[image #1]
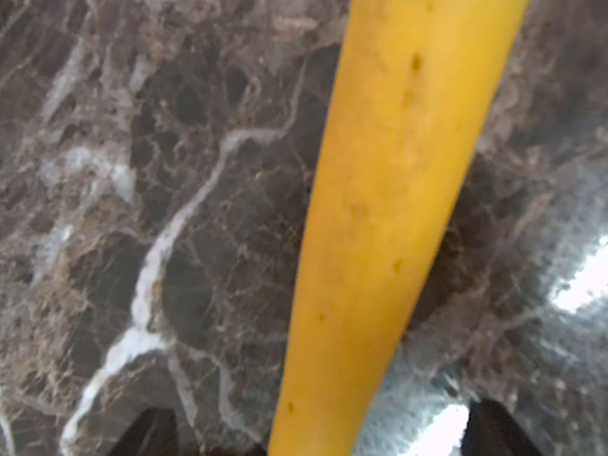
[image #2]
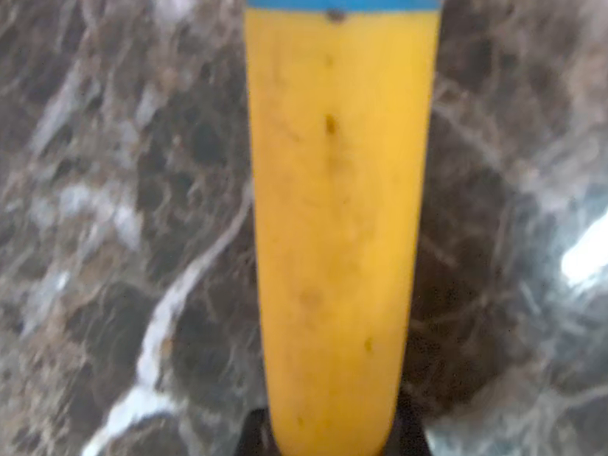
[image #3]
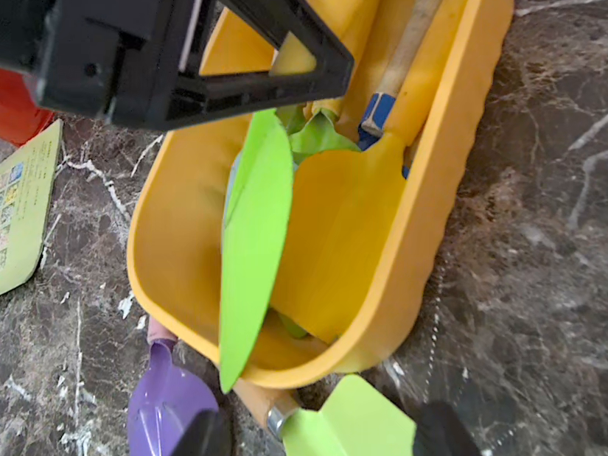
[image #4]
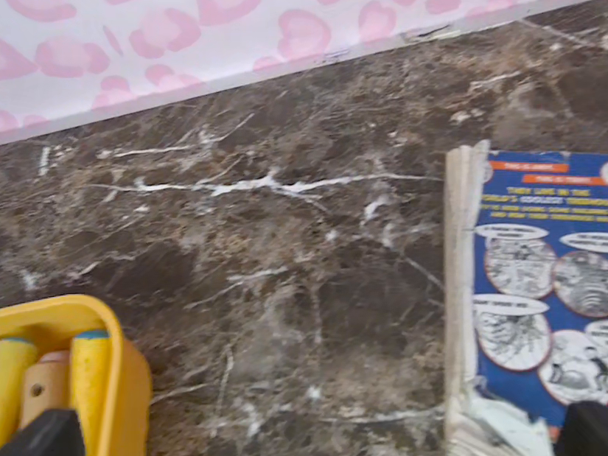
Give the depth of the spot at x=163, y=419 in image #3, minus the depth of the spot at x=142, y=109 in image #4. -23.7 cm
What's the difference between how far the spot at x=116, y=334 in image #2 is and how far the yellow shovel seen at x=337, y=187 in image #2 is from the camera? 4.7 cm
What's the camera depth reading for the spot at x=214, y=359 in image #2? 11.0 cm
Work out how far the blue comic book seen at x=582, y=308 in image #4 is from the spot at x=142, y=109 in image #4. 43.4 cm
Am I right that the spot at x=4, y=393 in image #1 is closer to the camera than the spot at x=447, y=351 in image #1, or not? no
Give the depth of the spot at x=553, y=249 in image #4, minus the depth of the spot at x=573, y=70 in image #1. 21.6 cm
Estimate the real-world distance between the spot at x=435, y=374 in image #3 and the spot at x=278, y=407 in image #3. 7.4 cm
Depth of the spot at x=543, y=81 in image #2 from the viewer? 8.0 cm
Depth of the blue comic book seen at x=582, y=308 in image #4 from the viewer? 28.8 cm
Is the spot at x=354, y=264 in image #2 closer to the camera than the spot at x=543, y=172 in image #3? yes
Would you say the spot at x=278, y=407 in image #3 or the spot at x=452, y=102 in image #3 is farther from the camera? the spot at x=278, y=407 in image #3
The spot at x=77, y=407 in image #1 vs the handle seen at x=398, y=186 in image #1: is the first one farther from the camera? yes
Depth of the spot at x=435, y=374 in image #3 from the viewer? 23.2 cm
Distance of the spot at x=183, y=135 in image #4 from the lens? 48.3 cm
